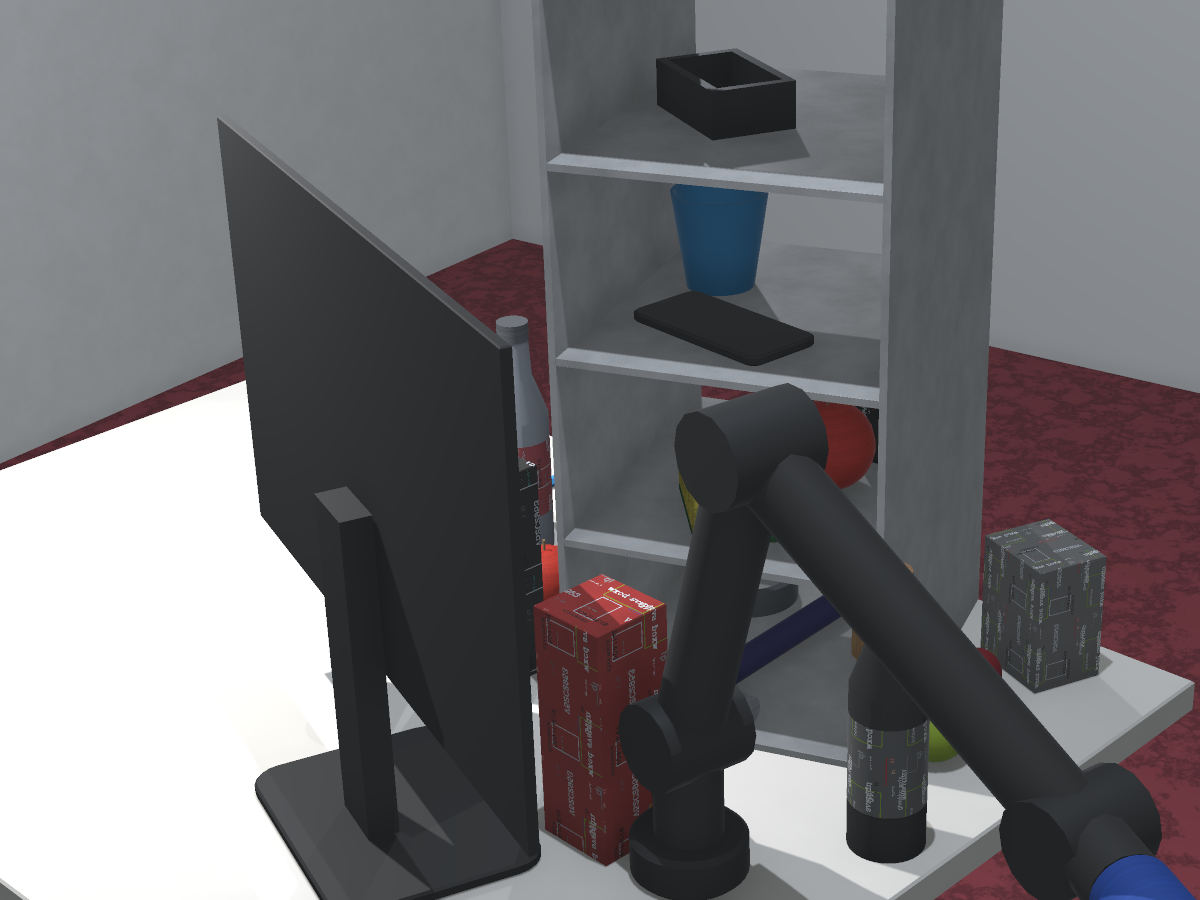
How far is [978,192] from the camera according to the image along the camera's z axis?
1788 millimetres

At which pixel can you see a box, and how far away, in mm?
[585, 704], 1599 mm

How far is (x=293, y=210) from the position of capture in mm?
1594

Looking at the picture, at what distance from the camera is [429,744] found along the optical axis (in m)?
1.792

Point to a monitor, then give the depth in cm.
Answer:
[393,543], 153.9 cm

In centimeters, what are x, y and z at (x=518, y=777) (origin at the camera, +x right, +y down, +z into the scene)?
(-5.2, 20.8, 139.6)

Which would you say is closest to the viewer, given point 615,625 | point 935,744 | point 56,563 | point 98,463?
point 615,625

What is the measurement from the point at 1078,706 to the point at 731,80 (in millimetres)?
593

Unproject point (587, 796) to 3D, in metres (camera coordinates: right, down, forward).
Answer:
(-0.009, 0.258, 1.634)

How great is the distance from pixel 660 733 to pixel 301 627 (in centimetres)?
55.2

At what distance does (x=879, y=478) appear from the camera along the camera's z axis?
1.640m

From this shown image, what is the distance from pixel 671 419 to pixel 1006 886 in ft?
4.609

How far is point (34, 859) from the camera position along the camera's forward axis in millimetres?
1680

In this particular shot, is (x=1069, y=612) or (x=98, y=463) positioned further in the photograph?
(x=98, y=463)

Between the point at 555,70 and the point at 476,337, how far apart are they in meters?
0.408

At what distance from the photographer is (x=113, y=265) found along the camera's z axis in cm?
467.8

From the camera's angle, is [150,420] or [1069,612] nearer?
[1069,612]

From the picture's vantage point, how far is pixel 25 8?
4344 millimetres

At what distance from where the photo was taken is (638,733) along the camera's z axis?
1.575m
